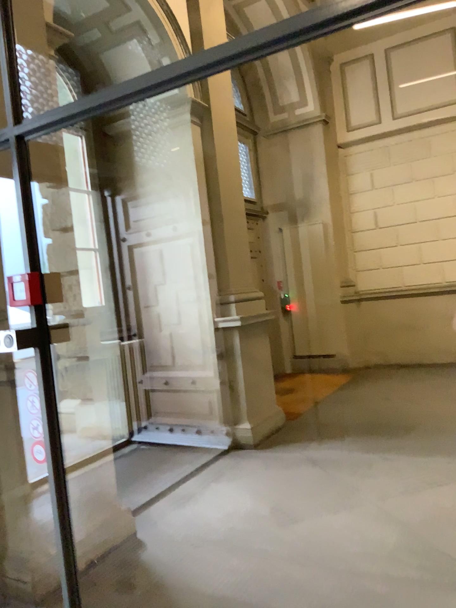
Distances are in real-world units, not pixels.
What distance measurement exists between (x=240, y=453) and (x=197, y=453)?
418 mm

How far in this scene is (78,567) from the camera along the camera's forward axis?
2973mm

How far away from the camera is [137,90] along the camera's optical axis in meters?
1.81

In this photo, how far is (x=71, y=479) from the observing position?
3.05 metres

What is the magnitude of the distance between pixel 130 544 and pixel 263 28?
3073 millimetres

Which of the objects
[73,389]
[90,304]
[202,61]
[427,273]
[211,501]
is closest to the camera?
[427,273]

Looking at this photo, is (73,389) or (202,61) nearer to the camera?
(202,61)

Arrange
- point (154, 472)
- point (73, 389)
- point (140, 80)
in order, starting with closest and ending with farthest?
point (140, 80) → point (73, 389) → point (154, 472)

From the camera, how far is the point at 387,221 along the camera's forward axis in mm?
1495

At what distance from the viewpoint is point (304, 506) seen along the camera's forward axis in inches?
142

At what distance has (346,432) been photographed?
16.4ft

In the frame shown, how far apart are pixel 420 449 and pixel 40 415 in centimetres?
347

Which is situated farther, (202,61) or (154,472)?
(154,472)

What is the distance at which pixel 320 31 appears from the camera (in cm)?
149

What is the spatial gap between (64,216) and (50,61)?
1.05 meters

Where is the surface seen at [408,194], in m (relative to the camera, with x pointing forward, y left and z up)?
(1.46, -0.52, 0.31)

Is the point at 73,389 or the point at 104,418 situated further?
the point at 104,418

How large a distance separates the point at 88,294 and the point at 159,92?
188 cm

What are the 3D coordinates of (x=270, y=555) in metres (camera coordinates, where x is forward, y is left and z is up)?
(2.98, -0.25, -1.49)

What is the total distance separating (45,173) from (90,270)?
0.70 metres

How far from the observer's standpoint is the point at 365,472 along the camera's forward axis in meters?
4.06

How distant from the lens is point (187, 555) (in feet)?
10.1

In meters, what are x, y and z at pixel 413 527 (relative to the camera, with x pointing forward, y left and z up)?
(3.13, -1.14, -1.39)
